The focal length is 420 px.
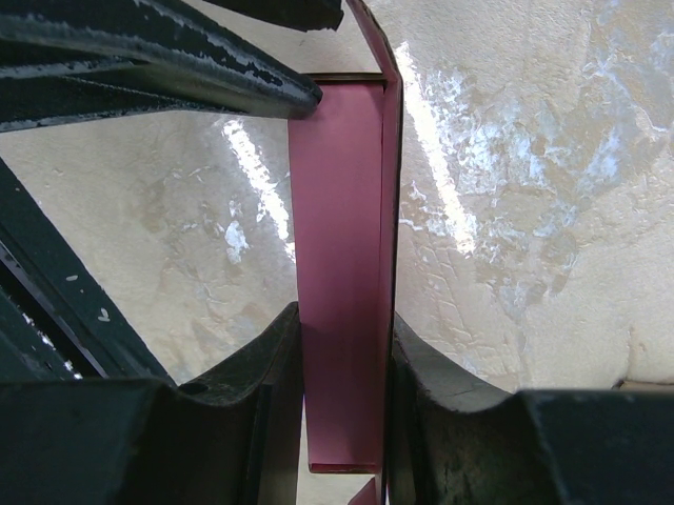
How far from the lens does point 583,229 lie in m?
0.196

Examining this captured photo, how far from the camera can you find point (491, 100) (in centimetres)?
17.2

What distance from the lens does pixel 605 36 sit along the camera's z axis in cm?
16.3

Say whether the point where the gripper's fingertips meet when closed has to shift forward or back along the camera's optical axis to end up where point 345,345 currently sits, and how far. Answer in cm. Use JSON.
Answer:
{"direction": "back", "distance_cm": 2.6}

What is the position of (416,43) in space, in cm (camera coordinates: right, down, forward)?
(2.8, -8.5, 16.3)

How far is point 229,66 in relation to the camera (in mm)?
66

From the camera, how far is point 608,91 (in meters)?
0.171

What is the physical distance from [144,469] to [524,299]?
0.677 feet

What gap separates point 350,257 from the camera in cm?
11.3

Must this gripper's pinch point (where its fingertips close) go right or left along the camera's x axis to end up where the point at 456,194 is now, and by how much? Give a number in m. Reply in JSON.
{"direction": "right", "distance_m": 0.052}

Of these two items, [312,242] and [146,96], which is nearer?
[146,96]

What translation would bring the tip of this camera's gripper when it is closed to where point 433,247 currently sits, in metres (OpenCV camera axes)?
(0.043, -0.023, 0.048)

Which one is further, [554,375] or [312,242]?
[554,375]

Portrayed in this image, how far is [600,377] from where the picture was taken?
0.755ft

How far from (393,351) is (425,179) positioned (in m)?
0.109

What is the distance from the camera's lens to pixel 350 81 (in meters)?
0.096

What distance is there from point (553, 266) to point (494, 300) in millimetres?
33

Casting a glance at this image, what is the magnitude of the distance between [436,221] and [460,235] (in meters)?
0.014

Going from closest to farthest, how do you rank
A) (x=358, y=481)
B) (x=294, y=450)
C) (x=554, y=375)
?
(x=294, y=450)
(x=554, y=375)
(x=358, y=481)

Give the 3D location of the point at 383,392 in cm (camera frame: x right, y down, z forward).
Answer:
(1.0, 3.5, 10.7)

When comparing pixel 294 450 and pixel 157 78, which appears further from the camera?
pixel 294 450

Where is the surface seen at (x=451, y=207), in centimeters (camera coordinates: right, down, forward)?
(4.9, -2.3, 19.0)

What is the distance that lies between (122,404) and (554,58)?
7.57 inches

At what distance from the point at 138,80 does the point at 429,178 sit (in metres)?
0.134

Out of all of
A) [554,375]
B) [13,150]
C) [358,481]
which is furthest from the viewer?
[358,481]

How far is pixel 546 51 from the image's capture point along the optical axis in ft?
0.542

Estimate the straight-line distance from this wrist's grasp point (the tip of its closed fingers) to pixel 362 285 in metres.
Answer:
0.036
